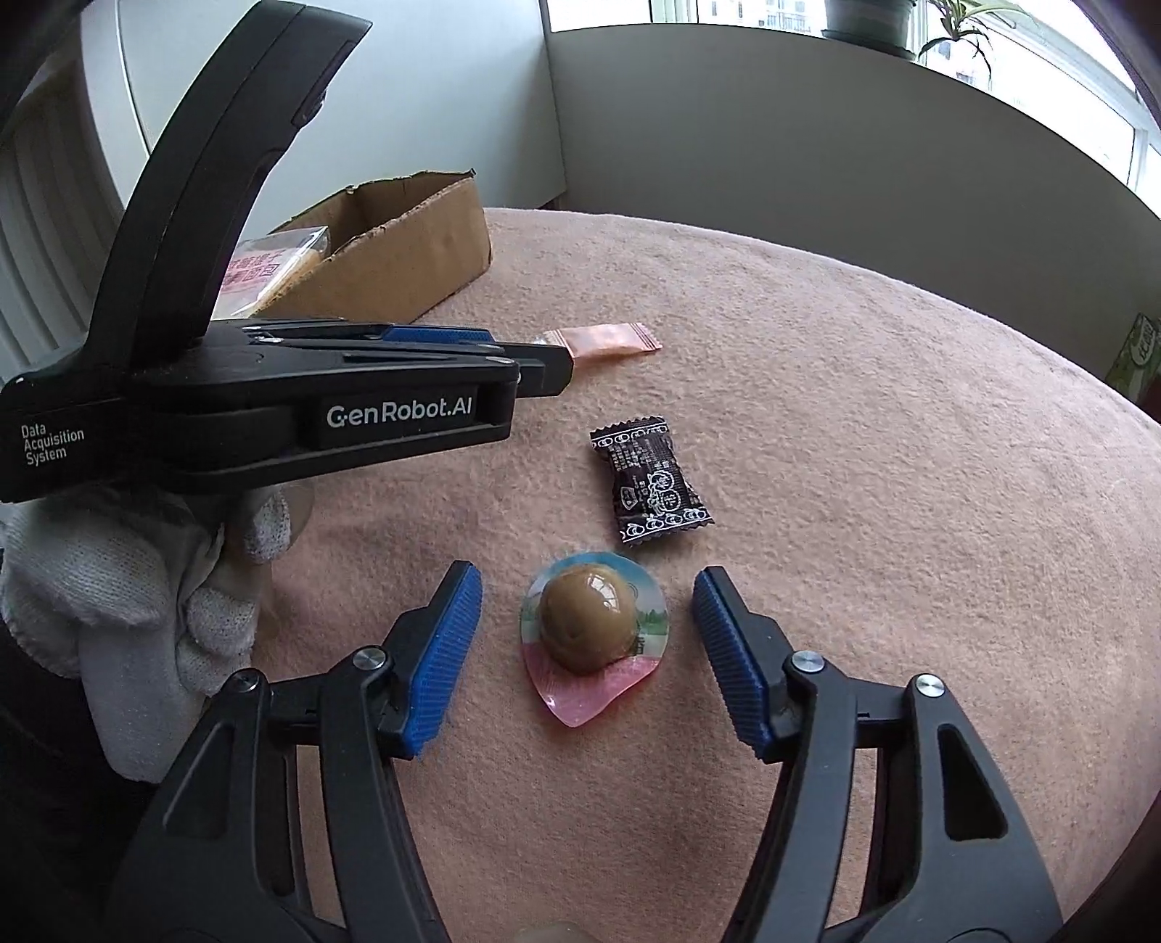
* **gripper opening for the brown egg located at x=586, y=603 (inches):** 1.0
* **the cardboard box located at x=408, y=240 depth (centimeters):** 19.8
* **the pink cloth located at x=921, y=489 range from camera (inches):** 5.3
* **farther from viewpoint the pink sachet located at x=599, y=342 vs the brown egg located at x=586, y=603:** pink sachet
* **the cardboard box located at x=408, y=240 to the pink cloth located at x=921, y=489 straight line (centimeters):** 25.8
